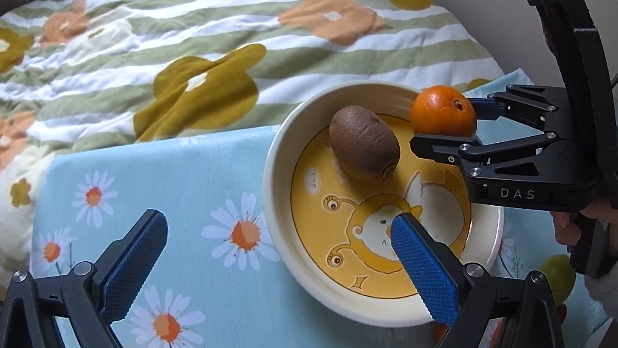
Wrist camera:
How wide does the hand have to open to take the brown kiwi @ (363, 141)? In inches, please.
2.2
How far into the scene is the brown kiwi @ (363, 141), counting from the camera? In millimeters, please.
184
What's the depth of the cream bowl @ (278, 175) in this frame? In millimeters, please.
183
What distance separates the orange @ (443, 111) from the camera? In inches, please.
6.4
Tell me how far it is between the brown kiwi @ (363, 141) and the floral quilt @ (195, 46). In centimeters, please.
52.9
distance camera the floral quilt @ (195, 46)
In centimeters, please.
58.7
